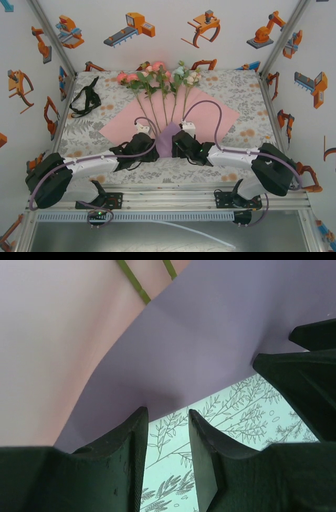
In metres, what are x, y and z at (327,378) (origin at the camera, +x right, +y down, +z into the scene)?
(0.095, -0.005, 0.120)

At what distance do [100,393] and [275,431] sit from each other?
19.5cm

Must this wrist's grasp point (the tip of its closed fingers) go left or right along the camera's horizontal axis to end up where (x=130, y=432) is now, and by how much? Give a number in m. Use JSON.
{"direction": "left", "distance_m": 0.018}

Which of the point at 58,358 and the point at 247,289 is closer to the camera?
the point at 58,358

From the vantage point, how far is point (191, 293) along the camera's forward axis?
6.11 inches

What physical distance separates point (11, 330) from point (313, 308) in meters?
0.271

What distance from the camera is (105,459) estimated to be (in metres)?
0.061

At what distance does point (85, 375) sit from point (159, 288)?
0.282 feet

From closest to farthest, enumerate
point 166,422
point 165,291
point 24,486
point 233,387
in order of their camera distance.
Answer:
1. point 24,486
2. point 165,291
3. point 166,422
4. point 233,387

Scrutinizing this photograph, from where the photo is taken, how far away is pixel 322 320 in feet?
0.733

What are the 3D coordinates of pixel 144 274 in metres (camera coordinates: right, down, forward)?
(-0.016, -0.082, 0.150)

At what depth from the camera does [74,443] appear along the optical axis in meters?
0.152

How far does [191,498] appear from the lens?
0.202m

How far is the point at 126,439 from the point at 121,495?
0.075ft

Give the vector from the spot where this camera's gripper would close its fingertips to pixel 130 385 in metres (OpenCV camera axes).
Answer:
(-0.028, -0.020, 0.010)

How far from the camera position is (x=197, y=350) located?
0.166 metres

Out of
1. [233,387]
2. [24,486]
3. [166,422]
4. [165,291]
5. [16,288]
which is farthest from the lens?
[233,387]

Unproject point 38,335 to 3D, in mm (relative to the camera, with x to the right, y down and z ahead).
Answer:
(-82, -33, 132)

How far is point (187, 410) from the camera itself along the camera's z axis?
0.179 meters

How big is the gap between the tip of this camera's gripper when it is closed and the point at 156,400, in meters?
0.023

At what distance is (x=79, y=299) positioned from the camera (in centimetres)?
13.7

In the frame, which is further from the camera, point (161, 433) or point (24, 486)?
point (161, 433)

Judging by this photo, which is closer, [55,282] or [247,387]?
[55,282]

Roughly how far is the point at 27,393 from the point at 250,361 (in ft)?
0.605

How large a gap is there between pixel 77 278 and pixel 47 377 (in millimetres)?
69

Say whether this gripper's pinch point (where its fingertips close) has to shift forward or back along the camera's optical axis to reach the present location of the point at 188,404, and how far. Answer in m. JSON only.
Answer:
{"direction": "forward", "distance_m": 0.033}

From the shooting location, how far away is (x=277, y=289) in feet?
0.612
